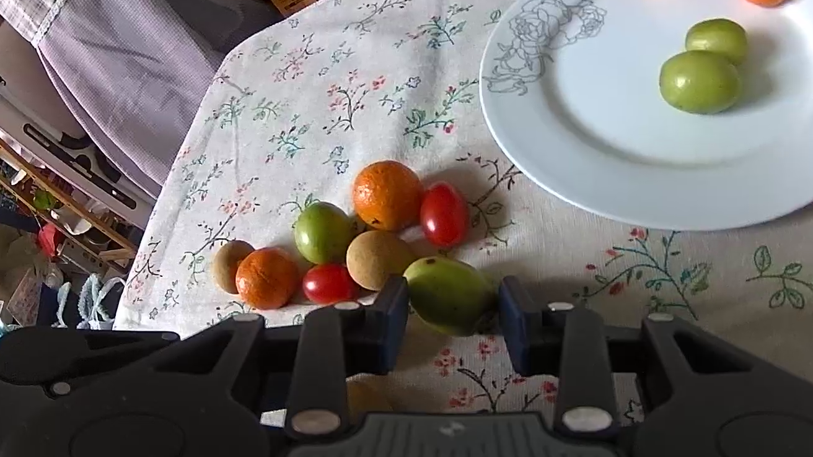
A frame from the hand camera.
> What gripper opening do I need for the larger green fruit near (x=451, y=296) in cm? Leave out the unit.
2.9
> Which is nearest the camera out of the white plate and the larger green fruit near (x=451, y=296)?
larger green fruit
